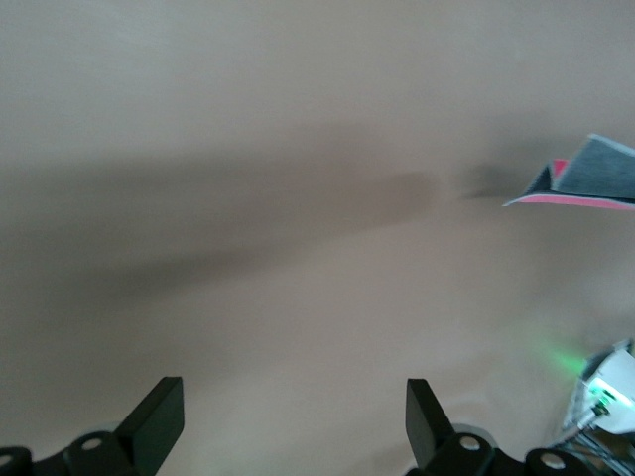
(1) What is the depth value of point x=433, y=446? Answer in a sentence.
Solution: Point x=433, y=446 has a depth from the camera of 4.5 in.
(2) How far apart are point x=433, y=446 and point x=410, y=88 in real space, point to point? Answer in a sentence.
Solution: Measured point to point, point x=433, y=446 and point x=410, y=88 are 17.4 in apart.
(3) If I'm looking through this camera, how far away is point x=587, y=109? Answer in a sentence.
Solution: Judging by eye, point x=587, y=109 is 24.0 in from the camera.
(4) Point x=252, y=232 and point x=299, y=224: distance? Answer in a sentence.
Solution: The straight-line distance between point x=252, y=232 and point x=299, y=224 is 2.3 in.
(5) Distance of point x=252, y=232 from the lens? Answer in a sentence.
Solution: Along the camera's viewing axis, point x=252, y=232 is 17.6 in out.
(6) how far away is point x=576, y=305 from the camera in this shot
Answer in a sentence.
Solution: The camera sees point x=576, y=305 at a depth of 31.1 in.
